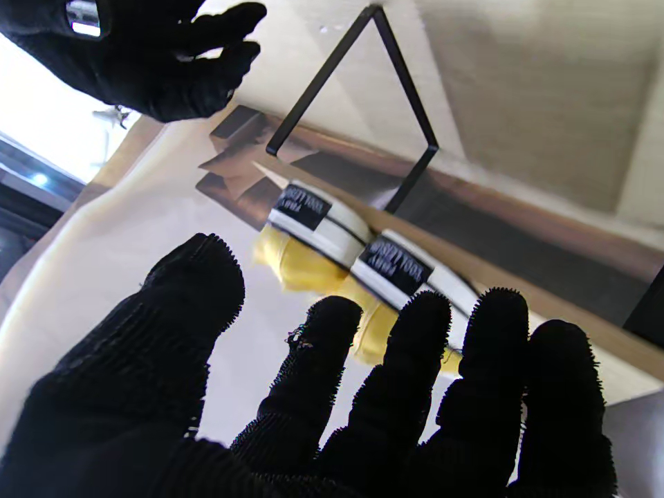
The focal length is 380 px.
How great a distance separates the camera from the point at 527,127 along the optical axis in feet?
1.101

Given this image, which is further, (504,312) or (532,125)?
(532,125)

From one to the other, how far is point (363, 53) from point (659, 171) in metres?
0.285

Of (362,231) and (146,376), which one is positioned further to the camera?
(362,231)

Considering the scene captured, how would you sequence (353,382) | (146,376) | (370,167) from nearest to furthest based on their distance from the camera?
(146,376) → (353,382) → (370,167)

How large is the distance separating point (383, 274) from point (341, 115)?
456mm

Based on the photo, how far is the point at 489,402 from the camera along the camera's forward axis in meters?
0.096

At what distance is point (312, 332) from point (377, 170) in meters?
0.485

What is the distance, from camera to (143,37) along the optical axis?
0.801 feet

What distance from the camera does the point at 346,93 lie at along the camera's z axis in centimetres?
51.4

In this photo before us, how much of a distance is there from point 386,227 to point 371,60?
0.881 feet

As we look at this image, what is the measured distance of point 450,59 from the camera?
0.326 m

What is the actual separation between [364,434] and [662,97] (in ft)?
0.886

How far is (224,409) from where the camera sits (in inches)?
20.75

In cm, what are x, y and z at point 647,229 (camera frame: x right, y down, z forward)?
(29.1, -1.7, 34.6)

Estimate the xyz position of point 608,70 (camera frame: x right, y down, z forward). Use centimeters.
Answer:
(17.3, -11.1, 23.8)

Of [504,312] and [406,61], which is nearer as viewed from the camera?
[504,312]

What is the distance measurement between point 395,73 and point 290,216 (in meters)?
0.255

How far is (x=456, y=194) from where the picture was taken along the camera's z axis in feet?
1.667

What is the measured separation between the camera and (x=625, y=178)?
309 mm

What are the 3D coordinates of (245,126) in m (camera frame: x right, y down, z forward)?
(-0.179, -0.254, 0.797)

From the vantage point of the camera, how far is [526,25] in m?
0.249

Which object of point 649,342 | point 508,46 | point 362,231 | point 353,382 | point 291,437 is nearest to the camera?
point 291,437
